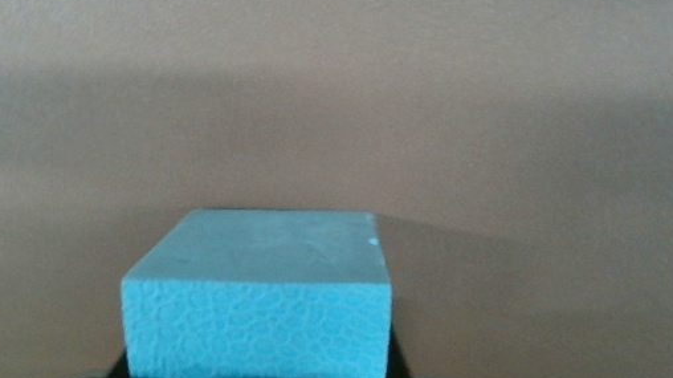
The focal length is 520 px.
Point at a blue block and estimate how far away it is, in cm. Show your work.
Position in the image: (257, 312)
Endpoints: (126, 344), (387, 344)
Span in the image = 387 - 126 = 261 px
Real span ≈ 5.9 cm
Distance = focal length × real span / span in the image = 520 × 5.9 / 261 = 11.8 cm
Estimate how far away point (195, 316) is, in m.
0.114
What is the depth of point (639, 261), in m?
0.162
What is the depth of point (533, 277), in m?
0.166
